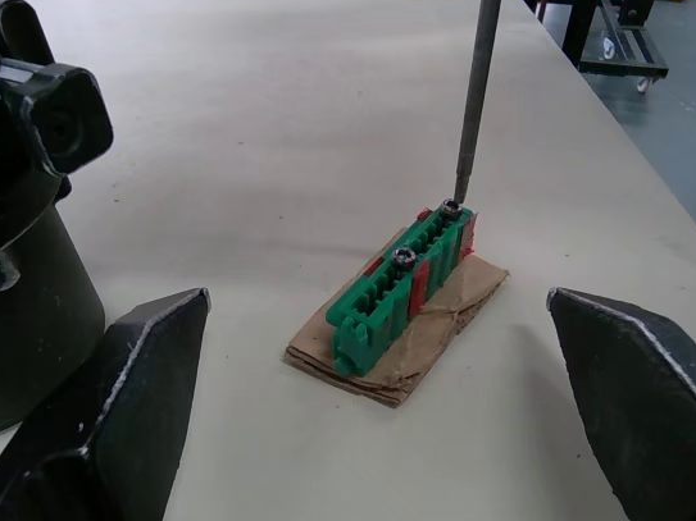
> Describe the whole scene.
A green plastic holder with red patches sits on a piece of brown cardboard on a pale tabletop, with two metal screws in it and a thin metal rod reaching down to one of them. Dark gripper fingers frame the view on both sides. In the top right corner, a dark wheeled frame stands on a grey floor.
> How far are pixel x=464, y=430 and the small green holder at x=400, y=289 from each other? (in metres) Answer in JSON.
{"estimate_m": 0.030}
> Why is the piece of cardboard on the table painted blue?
It isn't blue; it's plain brown.
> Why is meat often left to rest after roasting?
Resting helps the meat keep more of its juices when it is cut.
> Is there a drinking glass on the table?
No, there is no drinking glass on the table.
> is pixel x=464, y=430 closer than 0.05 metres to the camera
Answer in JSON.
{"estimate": false}
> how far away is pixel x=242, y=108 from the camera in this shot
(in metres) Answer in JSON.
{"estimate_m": 0.187}
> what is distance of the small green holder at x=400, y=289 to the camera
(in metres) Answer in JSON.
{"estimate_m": 0.103}
